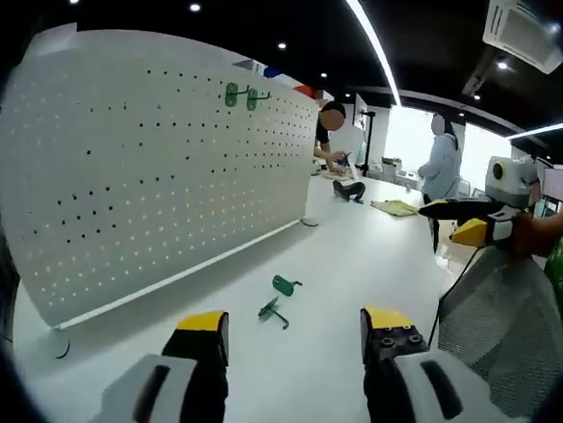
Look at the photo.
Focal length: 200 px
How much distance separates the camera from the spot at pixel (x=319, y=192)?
roughly 41.4 inches

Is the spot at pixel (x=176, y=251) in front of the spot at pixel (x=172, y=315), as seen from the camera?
no

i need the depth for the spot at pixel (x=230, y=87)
roughly 11.7 inches

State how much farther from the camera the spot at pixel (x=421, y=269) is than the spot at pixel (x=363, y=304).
roughly 3.9 inches

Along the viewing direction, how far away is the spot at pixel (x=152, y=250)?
roughly 10.5 inches

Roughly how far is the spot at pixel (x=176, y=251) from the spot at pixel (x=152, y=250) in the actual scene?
roughly 1.8 inches

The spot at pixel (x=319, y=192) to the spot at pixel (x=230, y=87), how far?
roughly 32.2 inches

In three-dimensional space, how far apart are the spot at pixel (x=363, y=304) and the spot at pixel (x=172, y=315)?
roughly 11.9 inches

